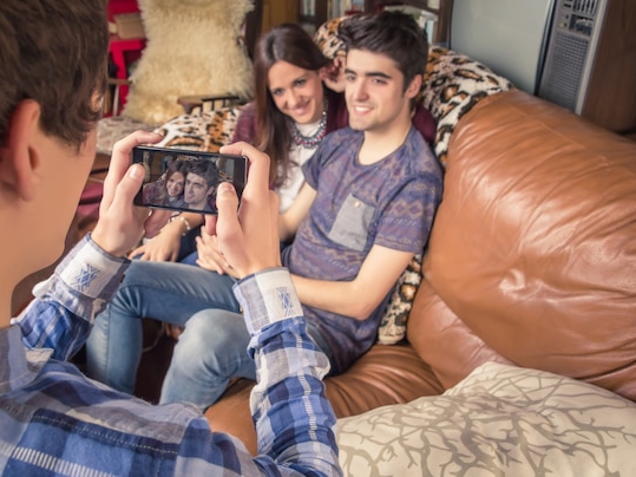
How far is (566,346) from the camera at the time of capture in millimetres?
1185

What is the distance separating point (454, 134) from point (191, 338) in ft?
2.84

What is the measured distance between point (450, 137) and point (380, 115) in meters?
0.20

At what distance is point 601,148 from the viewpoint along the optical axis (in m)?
1.29

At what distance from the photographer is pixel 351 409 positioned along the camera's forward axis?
56.5 inches

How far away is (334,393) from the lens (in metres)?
1.47

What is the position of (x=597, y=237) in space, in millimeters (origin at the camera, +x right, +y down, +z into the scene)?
(530, -1, 1154)

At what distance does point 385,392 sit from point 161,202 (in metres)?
0.83

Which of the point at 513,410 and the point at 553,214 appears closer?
the point at 513,410

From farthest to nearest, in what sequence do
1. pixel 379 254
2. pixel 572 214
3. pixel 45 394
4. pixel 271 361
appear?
pixel 379 254 > pixel 572 214 > pixel 271 361 > pixel 45 394

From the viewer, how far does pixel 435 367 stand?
1558 millimetres

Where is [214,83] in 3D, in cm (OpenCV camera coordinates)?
(-53, -79, 308)

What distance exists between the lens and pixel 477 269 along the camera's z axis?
4.62 ft

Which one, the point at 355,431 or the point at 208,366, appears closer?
the point at 355,431

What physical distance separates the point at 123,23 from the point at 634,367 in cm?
320

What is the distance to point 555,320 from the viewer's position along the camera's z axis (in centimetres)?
121

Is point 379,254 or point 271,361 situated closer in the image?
point 271,361

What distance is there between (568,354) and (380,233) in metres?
0.54

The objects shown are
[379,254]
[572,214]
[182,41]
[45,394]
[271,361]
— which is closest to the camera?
[45,394]

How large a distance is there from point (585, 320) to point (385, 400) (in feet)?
1.74

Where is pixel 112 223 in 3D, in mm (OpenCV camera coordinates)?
(-279, -20, 828)

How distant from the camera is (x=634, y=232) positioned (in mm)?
1107

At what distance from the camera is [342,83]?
2011 millimetres
